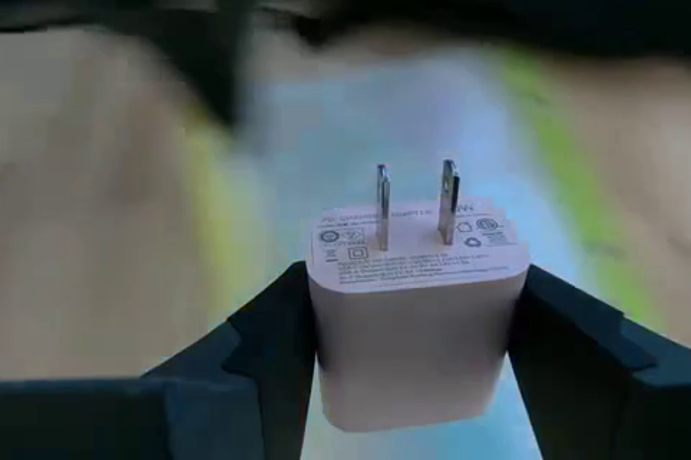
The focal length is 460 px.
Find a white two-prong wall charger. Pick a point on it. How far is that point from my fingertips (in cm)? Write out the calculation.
Where the fingertips would meet: at (414, 282), depth ≈ 10.9 cm
White two-prong wall charger: at (415, 275), depth ≈ 7.9 cm
Ahead = object depth − fingertip depth = 7.9 − 10.9 = -3.0 cm
Right of the fingertips ≈ -0.3 cm
Down from the fingertips ≈ -0.6 cm
Distance = √(ahead² + right² + down²) = √((-3.0)² + (-0.3)² + (-0.6)²) = 3.1 cm
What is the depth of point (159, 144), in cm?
31.9
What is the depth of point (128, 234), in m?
0.299
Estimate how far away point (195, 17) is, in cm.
18.5
